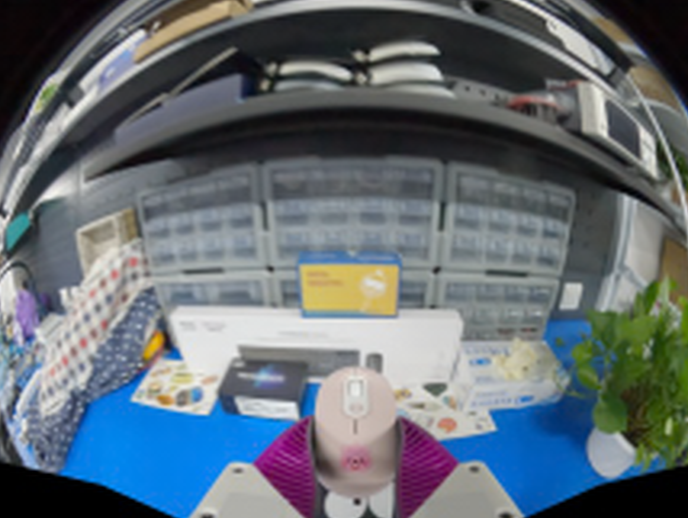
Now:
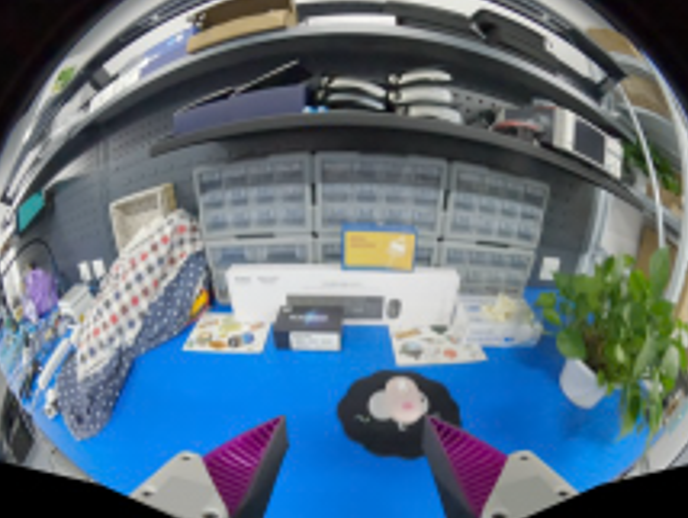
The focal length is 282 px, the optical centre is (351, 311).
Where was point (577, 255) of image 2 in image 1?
[600, 278]
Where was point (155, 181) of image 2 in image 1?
[119, 206]
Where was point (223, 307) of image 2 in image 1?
[179, 353]
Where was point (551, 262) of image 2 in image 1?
[573, 288]
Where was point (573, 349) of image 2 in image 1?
[613, 420]
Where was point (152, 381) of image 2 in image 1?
[100, 432]
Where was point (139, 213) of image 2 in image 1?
[106, 241]
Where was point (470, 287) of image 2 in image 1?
[478, 331]
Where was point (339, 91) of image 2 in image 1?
[289, 78]
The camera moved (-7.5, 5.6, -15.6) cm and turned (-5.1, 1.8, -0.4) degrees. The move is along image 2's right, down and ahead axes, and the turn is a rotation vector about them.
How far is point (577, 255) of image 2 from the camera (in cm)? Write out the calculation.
Same point in image 1: (600, 278)
Lens distortion: too large to triangulate
Estimated depth ≈ 78.5 cm
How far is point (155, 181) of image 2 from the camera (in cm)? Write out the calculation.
Same point in image 1: (119, 206)
Lens distortion: too large to triangulate
Estimated depth ≈ 67.6 cm
